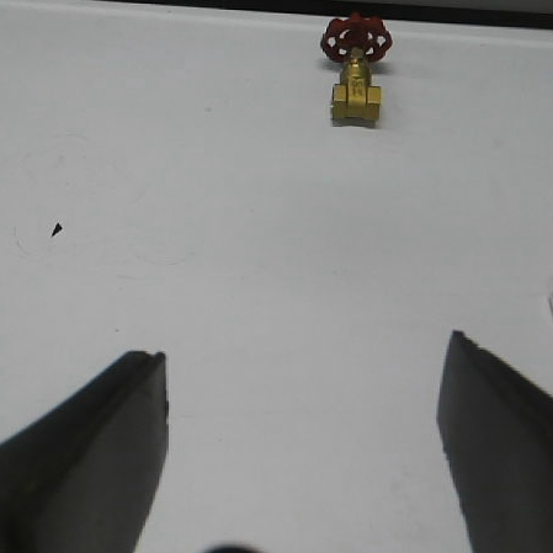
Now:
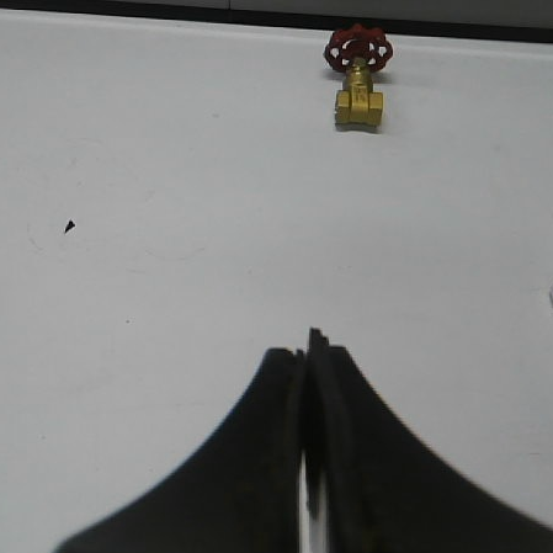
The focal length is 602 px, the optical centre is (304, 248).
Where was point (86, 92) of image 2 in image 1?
[74, 85]
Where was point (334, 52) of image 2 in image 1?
[331, 41]
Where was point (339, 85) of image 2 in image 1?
[335, 77]
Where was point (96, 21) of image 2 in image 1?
[84, 7]
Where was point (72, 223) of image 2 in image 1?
[59, 226]
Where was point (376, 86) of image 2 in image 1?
[374, 78]
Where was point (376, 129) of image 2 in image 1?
[373, 125]
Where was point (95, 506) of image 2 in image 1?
hidden
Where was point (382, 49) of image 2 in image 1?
[381, 39]
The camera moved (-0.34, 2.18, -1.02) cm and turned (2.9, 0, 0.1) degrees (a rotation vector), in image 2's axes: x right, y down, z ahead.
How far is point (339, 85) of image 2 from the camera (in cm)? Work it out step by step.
In image 1: (335, 77)
Lens distortion: small
Corrected for the turn = (335, 77) rotated by (-2.9, 0, -0.1) degrees = (334, 109)
Parallax in y = 109 - 85 = 24 px
Pixels from centre = 109 - 248 = -139 px
Depth = (focal length · move down - pixels from centre · move ahead) / parallax = (602 · 2.18 - (-139) · (-1.02)) / 24 = (1312.36 - 141.78) / 24 = 1170.58 / 24 = 48.8 cm
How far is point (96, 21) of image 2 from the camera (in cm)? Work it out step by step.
In image 1: (84, 7)
Lens distortion: small
Corrected for the turn = (84, 7) rotated by (-2.9, 0, -0.1) degrees = (88, 42)
Parallax in y = 42 - 21 = 21 px
Pixels from centre = 42 - 248 = -206 px
Depth = (focal length · move down - pixels from centre · move ahead) / parallax = (602 · 2.18 - (-206) · (-1.02)) / 21 = (1312.36 - 210.12) / 21 = 1102.24 / 21 = 52.5 cm
